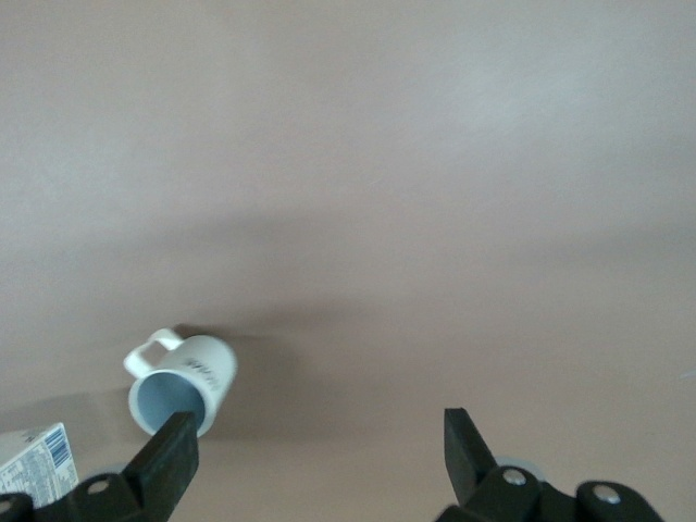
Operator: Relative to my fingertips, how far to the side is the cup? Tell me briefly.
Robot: 142 millimeters to the left, more or less.
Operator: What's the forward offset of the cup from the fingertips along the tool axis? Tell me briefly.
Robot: 239 millimeters.
